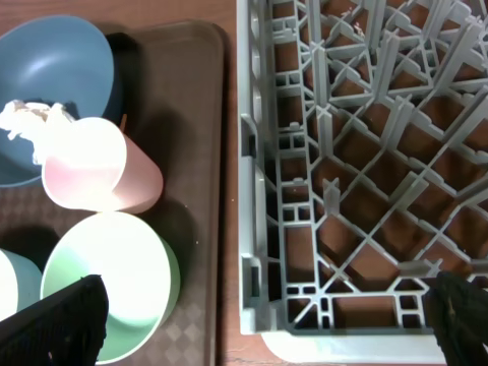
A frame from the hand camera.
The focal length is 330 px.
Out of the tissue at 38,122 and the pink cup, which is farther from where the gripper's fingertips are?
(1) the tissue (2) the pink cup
1
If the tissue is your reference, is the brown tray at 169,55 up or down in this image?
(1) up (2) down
1
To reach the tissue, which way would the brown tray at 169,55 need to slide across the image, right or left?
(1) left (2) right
1
